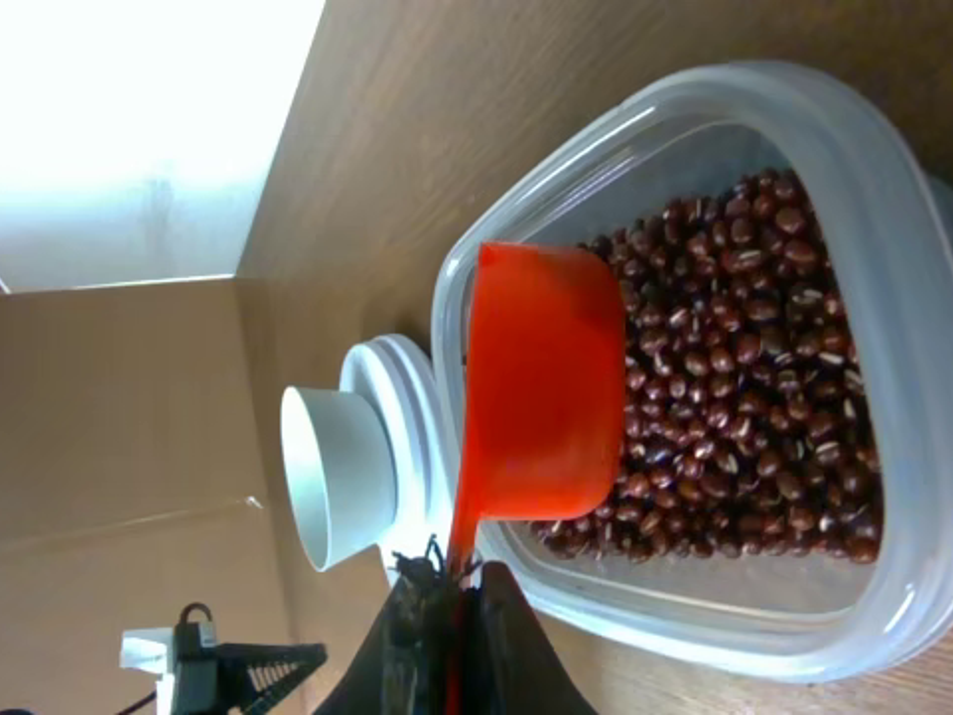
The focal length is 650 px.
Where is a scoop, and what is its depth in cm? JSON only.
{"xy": [546, 308], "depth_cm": 12.4}
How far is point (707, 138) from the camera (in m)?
0.133
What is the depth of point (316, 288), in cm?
67.1
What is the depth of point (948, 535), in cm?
9.0
